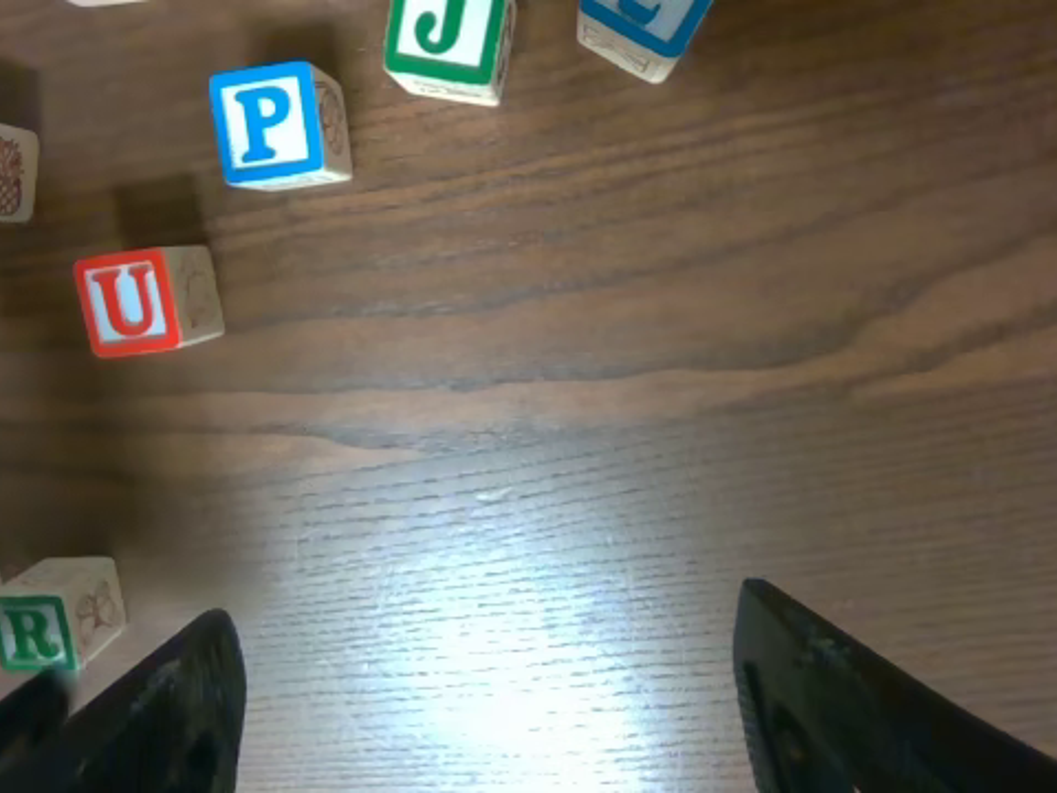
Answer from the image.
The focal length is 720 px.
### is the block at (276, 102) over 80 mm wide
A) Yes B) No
B) No

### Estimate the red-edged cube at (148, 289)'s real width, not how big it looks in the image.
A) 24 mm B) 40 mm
B) 40 mm

